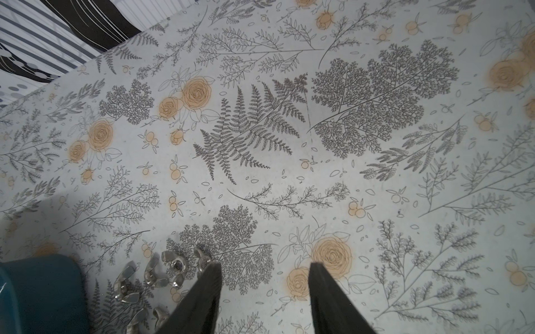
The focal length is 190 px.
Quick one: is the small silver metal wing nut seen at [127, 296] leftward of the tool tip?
yes
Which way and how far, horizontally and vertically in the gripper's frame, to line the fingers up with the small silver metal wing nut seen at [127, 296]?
left: 15.8 cm, down: 13.1 cm
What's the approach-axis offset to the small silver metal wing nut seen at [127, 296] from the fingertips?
6.6 cm
